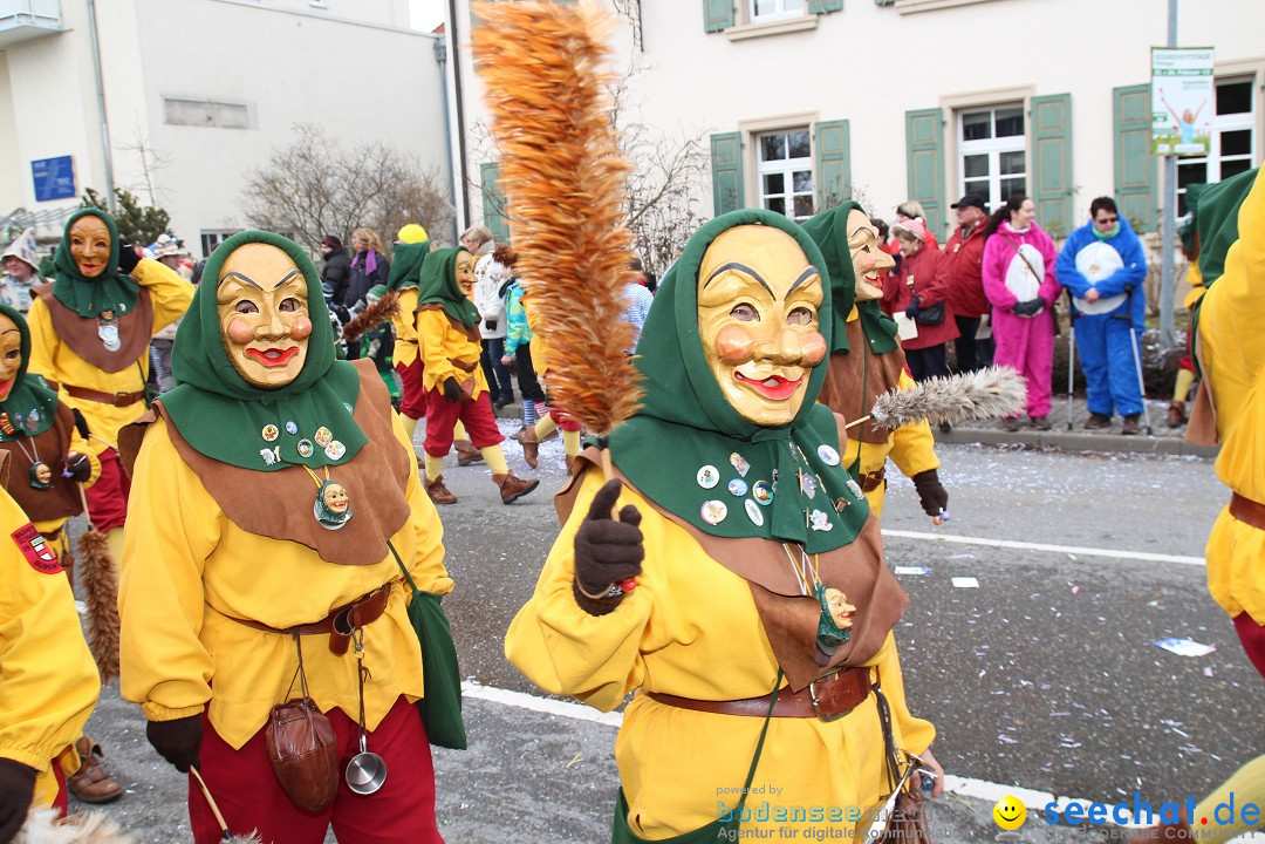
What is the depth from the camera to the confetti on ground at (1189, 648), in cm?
492.2
